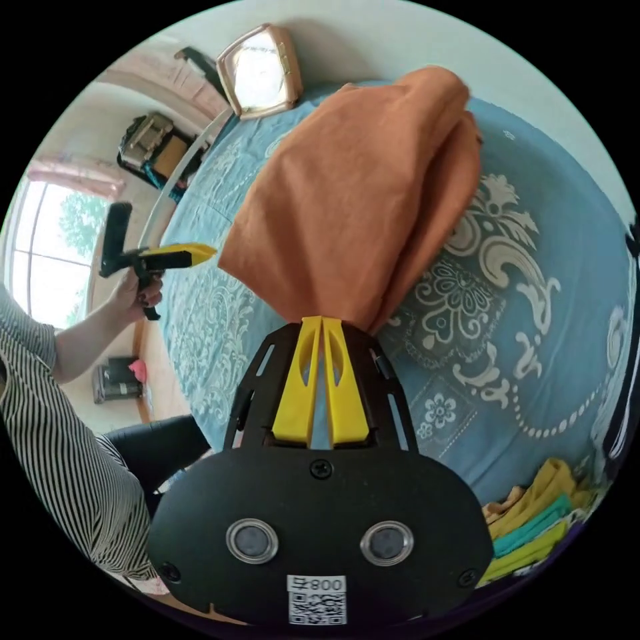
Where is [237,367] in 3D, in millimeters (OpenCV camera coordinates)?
(-218, 105, 443)

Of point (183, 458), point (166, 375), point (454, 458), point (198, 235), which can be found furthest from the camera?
point (166, 375)

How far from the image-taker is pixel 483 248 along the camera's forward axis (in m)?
0.222

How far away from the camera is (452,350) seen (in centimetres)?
24.3

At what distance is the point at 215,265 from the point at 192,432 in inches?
24.48

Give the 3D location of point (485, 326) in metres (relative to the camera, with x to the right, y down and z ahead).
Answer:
(0.246, 0.000, 0.221)

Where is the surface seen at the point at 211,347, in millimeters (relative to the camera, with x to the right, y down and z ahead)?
(-333, 63, 500)

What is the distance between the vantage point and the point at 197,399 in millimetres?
519

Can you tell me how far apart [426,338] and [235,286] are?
18.08 inches

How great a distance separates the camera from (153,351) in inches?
107.42

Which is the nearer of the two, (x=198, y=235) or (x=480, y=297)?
(x=480, y=297)

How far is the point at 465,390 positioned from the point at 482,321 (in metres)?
0.107

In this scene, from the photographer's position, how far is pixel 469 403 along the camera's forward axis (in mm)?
221

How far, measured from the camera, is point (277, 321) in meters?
0.393

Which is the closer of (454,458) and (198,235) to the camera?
(454,458)

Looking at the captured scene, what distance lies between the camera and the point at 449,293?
9.83 inches

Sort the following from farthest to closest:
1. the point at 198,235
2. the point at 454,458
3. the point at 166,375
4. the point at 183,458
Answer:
the point at 166,375 → the point at 198,235 → the point at 183,458 → the point at 454,458

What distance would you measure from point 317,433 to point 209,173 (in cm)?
121.8

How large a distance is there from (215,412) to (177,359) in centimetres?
30.7

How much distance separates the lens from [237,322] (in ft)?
1.484

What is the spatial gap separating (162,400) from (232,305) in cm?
357.6

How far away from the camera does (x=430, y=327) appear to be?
26.1 cm

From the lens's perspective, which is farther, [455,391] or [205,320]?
[205,320]
